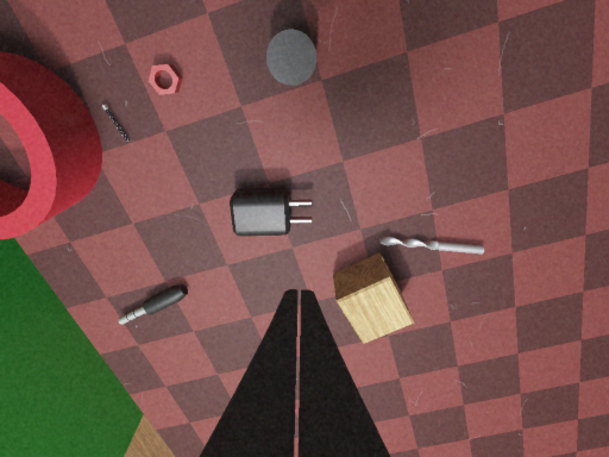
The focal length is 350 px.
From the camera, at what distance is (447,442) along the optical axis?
14.19 inches

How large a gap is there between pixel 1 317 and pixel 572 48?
2.322 ft

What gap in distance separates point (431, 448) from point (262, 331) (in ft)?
0.757

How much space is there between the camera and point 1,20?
20.2 cm

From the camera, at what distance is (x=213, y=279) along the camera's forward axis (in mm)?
277

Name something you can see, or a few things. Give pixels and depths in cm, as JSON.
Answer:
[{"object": "bolt", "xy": [114, 120], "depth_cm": 22.2}, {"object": "cap", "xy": [292, 57], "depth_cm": 18.7}, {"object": "block", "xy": [371, 299], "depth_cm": 24.0}, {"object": "plug", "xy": [263, 212], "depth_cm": 22.6}, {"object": "nut", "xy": [157, 82], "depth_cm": 21.1}]

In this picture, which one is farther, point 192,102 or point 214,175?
point 214,175

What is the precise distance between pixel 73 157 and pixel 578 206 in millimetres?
337

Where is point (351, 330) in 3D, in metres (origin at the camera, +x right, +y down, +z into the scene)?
(0.040, 0.087, 0.298)

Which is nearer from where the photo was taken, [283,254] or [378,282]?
[378,282]

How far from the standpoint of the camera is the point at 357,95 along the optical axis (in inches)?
8.60

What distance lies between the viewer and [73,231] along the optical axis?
0.850ft

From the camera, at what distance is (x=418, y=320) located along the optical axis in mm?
294

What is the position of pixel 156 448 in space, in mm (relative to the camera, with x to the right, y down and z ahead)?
(-728, 1079, 1705)

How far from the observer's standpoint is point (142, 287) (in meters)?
0.280

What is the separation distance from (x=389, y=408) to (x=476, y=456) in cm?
12.4

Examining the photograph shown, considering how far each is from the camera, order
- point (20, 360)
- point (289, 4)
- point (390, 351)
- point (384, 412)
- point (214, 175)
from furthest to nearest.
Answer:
1. point (20, 360)
2. point (384, 412)
3. point (390, 351)
4. point (214, 175)
5. point (289, 4)

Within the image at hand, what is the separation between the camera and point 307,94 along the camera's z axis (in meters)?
0.218
